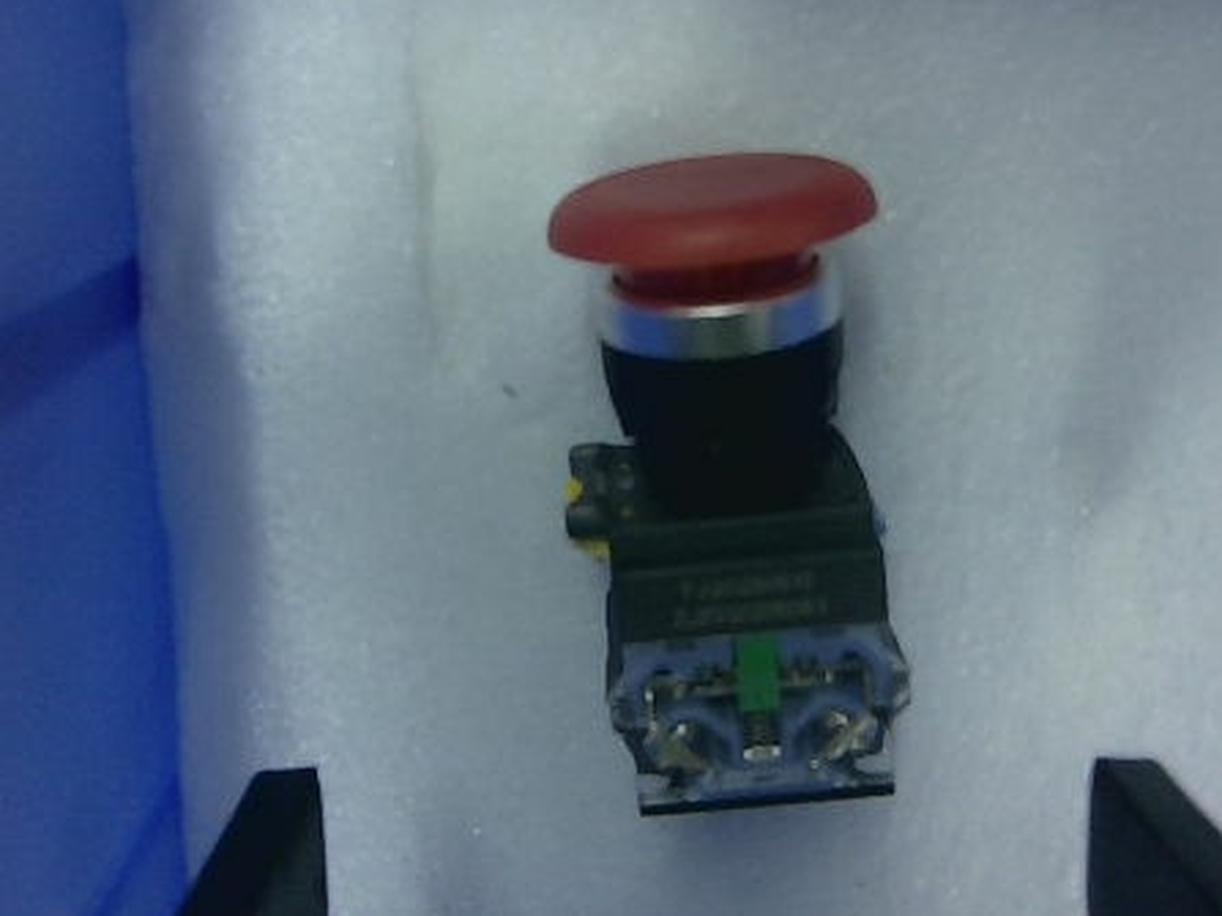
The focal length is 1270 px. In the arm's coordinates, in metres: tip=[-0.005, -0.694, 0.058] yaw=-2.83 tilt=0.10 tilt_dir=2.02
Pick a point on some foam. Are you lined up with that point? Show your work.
Foam: at (1127, 118)
Where the gripper would land: (696, 796)
Error right in the picture ≈ 0.059 m
Error up in the picture ≈ 0.082 m
Picture right, in the arm's axes = (cos(yaw), sin(yaw)) = (cos(-2.83), sin(-2.83)) = (-0.952, -0.307)
Picture up, in the arm's axes = (-sin(yaw), cos(yaw)) = (0.307, -0.952)
Move = error right × picture right + error up × picture up = 0.059 × (-0.952, -0.307) + 0.082 × (0.307, -0.952) = (-0.031, -0.096) m
New position = tip + move = (-0.005, -0.694) + (-0.031, -0.096) = (-0.036, -0.790) m
Distance to move = √((-0.031)² + (-0.096)²) = 0.101 m
Lined up (within 0.02 m)? 0.101 ≥ 0.02, so no
